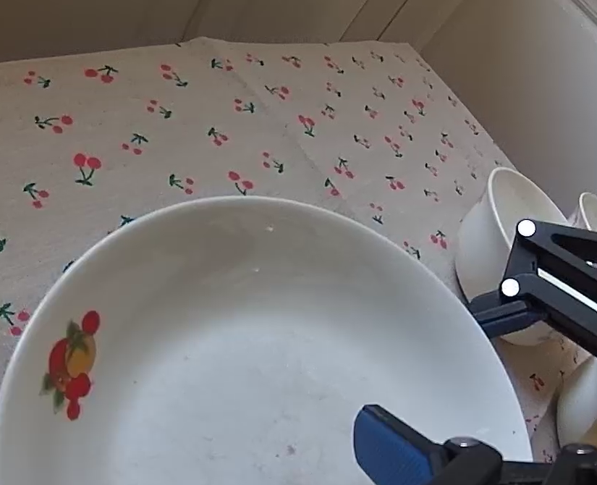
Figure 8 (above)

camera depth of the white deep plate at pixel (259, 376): 6.9 in
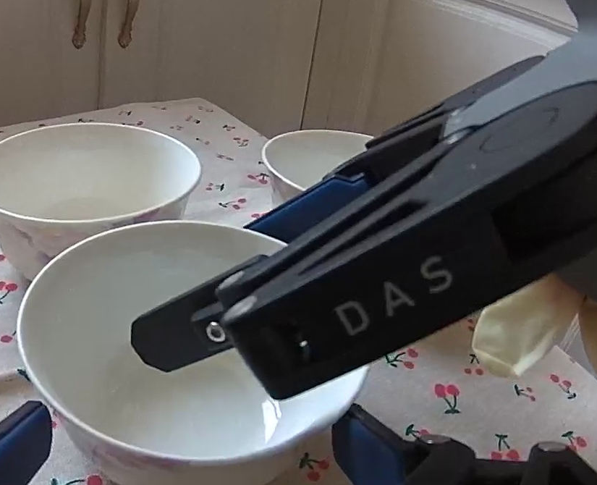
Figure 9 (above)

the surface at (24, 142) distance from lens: 10.0 in
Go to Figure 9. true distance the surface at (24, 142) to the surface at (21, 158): 0.4 in
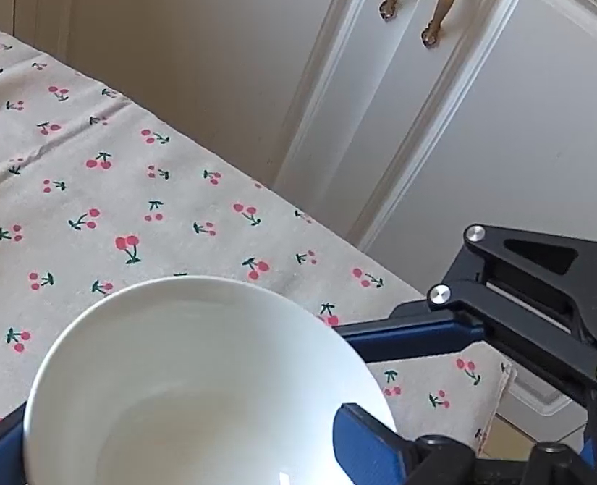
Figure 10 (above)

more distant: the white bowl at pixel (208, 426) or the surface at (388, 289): the surface at (388, 289)
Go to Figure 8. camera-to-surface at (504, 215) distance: 13.0 in
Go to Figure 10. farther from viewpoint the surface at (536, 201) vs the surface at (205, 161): the surface at (536, 201)
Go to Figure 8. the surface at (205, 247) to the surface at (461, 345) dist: 4.0 in
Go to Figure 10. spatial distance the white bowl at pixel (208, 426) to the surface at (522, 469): 4.0 in
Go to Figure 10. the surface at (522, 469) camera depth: 3.7 in
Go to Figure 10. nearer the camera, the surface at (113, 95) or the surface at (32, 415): the surface at (32, 415)
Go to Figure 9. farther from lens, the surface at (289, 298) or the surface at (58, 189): the surface at (58, 189)
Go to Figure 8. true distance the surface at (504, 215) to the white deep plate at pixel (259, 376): 8.7 in
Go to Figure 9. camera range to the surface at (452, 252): 3.0 in
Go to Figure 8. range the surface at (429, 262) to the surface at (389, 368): 4.7 in
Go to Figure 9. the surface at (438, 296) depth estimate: 3.1 in
